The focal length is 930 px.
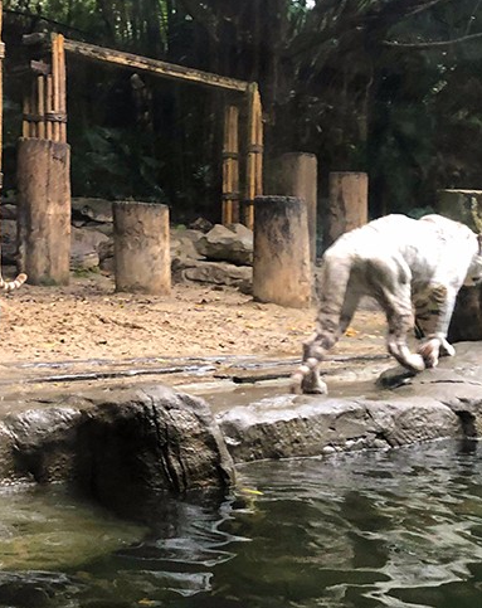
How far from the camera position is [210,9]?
13200 millimetres

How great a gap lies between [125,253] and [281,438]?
4177mm

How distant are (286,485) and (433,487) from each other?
63 centimetres

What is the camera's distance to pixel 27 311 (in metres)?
6.96

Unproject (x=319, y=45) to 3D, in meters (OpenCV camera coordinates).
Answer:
(1.14, -3.77, 13.49)

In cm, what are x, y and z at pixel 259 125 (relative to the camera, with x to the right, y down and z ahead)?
(24, -227, 1177)

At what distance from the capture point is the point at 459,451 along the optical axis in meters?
4.75

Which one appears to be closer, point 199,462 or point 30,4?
point 199,462

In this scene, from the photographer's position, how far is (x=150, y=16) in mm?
14913

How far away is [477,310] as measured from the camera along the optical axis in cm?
673

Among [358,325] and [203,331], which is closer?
[203,331]

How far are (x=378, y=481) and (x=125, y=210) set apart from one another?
15.3ft

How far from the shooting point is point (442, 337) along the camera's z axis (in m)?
5.60

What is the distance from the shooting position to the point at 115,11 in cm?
1520

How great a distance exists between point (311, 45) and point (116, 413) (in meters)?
10.5

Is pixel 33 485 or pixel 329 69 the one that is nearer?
pixel 33 485

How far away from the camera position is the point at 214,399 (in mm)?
4490

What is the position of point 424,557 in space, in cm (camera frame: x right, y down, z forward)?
(61, 84, 321)

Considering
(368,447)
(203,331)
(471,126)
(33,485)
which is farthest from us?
(471,126)

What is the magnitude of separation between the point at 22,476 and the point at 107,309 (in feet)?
11.7

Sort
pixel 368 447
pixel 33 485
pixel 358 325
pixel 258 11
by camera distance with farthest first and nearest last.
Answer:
pixel 258 11, pixel 358 325, pixel 368 447, pixel 33 485

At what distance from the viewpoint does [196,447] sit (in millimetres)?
3821

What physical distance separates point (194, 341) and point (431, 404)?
192cm
